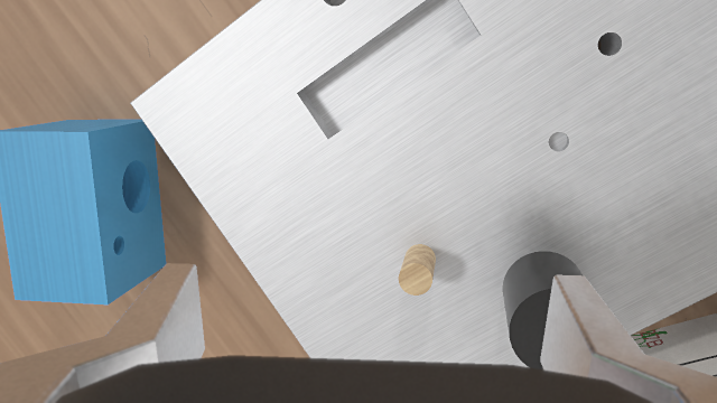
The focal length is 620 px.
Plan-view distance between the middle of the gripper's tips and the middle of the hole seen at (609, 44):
8.1 cm
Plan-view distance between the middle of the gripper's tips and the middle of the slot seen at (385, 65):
4.5 cm
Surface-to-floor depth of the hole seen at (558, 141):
0.5 cm
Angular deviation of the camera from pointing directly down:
16°
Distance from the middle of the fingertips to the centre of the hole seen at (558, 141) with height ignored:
5.1 cm
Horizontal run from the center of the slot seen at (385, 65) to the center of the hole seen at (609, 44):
8.0 cm
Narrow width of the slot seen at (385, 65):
2.2 cm
